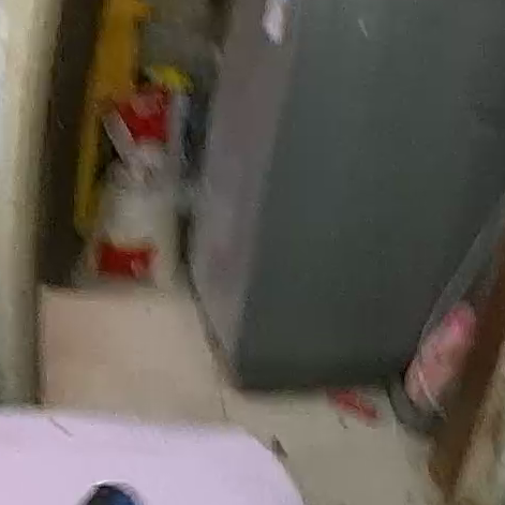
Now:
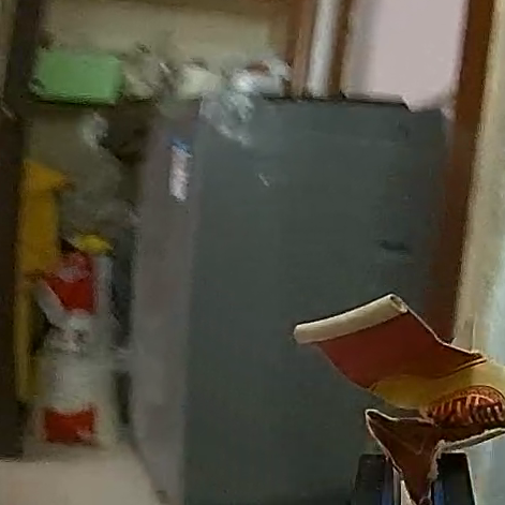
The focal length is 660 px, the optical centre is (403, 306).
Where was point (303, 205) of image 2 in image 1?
[403, 60]
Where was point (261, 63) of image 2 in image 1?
out of view
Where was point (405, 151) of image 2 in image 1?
out of view
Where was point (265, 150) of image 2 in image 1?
out of view
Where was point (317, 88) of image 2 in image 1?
out of view
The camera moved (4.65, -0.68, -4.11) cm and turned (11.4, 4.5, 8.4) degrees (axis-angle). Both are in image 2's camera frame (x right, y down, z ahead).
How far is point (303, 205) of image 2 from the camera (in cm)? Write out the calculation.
In image 1: (403, 60)
Lens distortion: too large to triangulate
Depth by eye: about 114.4 cm
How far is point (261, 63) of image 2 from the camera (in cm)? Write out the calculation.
In image 1: out of view, so can't triangulate
Depth by eye: about 190.7 cm
